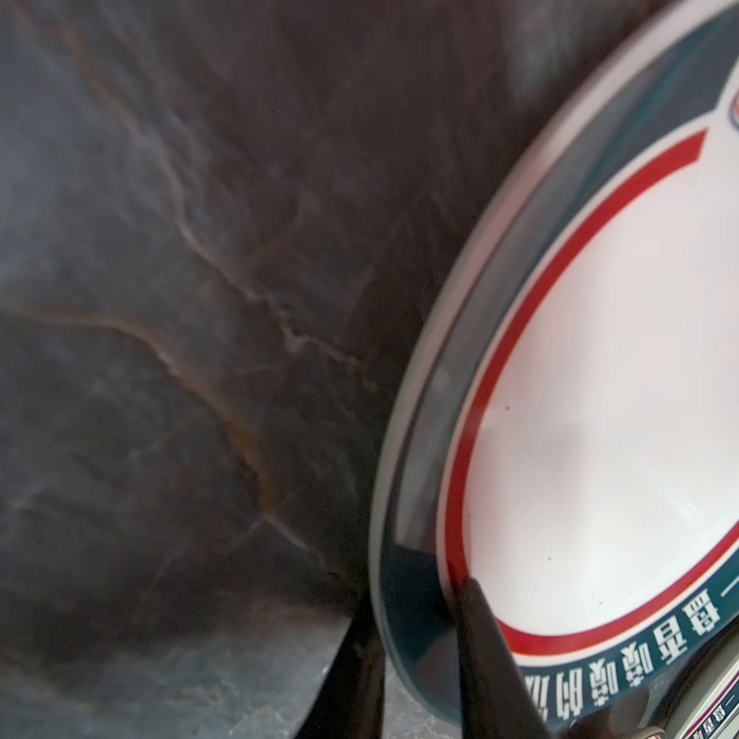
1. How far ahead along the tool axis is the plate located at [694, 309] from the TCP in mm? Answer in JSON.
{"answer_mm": 31}
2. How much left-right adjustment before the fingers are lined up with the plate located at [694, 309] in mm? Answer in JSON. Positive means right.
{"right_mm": 66}
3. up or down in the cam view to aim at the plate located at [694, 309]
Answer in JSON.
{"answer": "up"}
